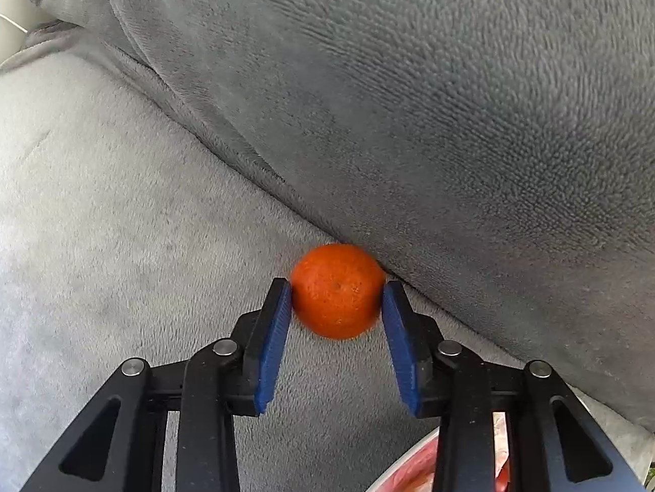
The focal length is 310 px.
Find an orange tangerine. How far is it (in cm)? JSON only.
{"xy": [337, 291], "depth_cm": 11.5}
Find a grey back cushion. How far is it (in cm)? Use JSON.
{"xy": [483, 92], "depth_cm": 5.2}
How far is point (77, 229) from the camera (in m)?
0.123
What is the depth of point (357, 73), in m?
0.069
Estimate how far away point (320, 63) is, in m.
0.074
